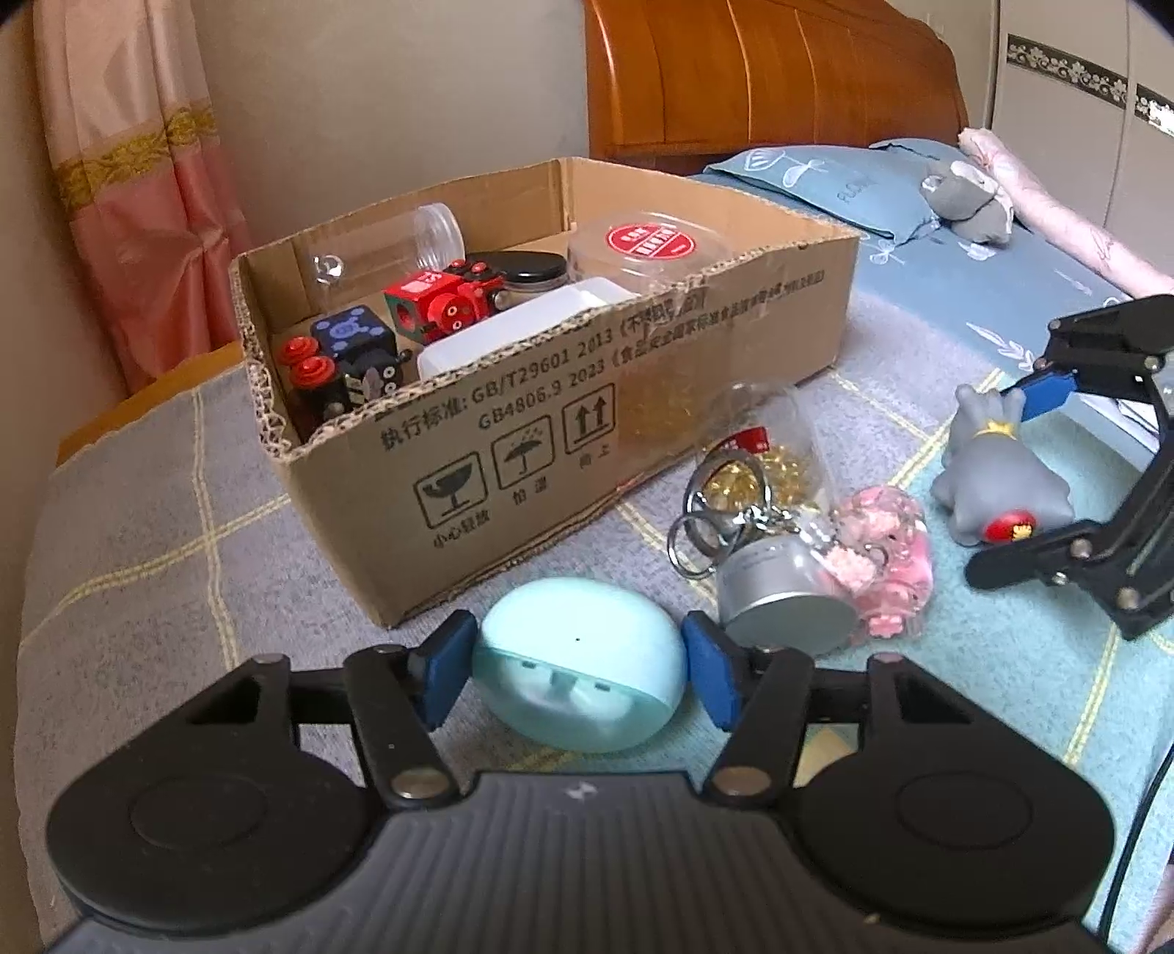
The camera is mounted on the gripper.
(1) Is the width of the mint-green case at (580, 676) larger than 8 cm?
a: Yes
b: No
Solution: b: No
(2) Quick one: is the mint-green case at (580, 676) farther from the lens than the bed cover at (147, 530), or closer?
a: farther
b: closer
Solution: b: closer
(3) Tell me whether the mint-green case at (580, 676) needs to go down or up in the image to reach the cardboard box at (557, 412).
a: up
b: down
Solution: a: up
